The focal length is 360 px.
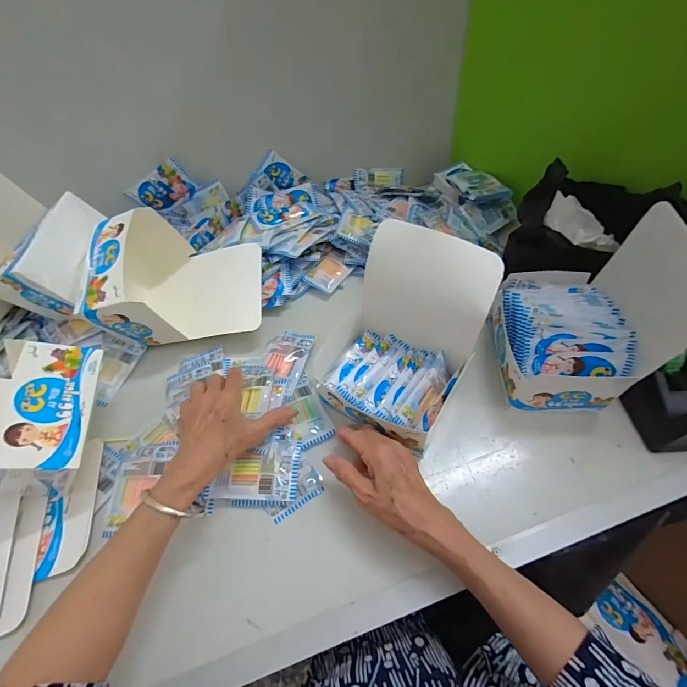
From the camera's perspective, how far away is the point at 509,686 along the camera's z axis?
33.5 cm

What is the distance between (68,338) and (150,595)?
14.46 inches

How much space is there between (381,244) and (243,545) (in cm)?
35.5

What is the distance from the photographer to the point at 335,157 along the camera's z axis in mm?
758

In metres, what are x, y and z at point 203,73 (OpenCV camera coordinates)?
(-0.254, -0.489, 0.645)

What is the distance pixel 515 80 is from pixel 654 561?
81.1cm

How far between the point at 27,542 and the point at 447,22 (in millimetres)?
938

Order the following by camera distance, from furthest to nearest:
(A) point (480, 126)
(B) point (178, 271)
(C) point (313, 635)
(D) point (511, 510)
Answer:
(A) point (480, 126), (B) point (178, 271), (D) point (511, 510), (C) point (313, 635)

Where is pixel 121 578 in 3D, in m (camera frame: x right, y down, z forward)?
(-0.171, 0.181, 0.274)

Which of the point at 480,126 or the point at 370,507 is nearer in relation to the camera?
the point at 370,507

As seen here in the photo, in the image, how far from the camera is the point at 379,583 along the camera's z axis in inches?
13.48

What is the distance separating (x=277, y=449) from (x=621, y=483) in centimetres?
36.9

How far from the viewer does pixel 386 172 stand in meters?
0.681

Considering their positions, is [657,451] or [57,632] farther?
[657,451]

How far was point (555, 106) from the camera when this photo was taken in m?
0.538

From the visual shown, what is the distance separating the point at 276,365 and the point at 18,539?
0.330 m

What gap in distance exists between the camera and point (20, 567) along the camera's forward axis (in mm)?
367

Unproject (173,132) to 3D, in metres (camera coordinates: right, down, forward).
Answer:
(-0.311, -0.387, 0.653)

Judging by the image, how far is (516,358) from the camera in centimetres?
39.6

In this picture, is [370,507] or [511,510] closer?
[370,507]

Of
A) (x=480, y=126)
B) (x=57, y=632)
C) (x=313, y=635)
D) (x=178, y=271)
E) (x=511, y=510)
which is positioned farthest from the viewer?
(x=480, y=126)

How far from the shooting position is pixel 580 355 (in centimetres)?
36.7

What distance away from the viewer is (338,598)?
1.115 ft
